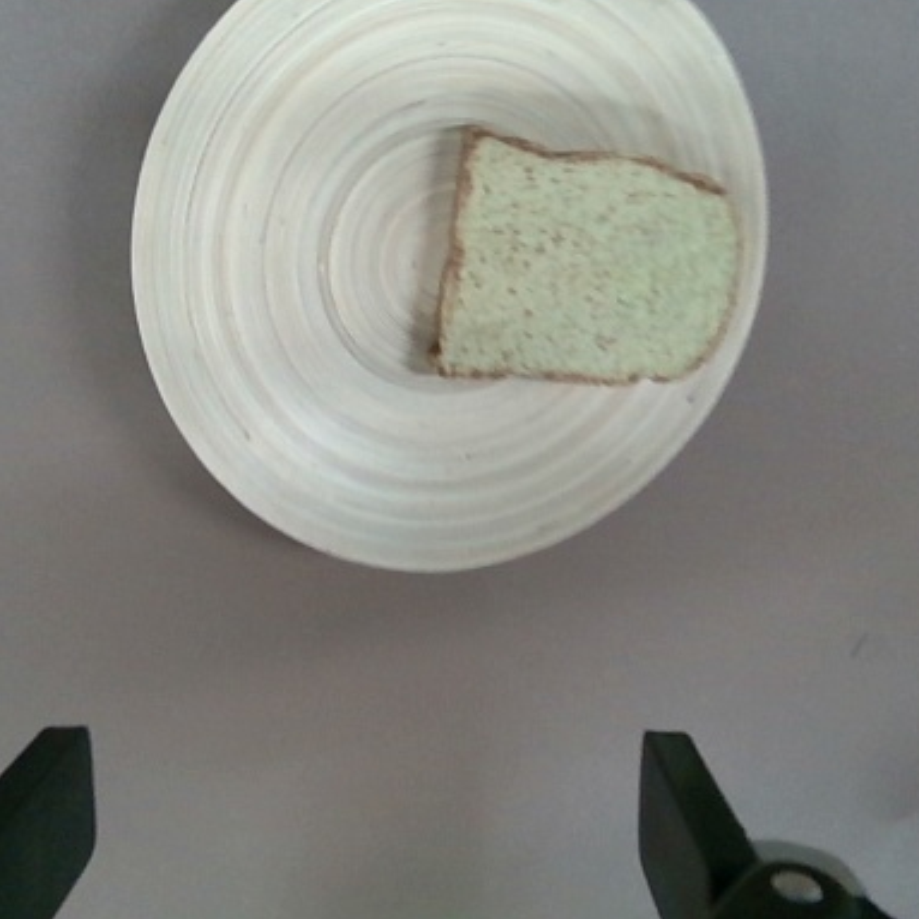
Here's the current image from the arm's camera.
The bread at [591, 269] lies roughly 33.1 centimetres from the fingertips.
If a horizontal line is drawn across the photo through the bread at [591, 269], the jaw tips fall below it.
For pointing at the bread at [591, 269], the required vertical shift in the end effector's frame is up.
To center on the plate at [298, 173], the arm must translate left.
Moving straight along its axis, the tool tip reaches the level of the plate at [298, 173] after 26.8 centimetres.
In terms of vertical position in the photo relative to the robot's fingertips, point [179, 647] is further up.
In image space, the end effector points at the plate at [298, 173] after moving up.
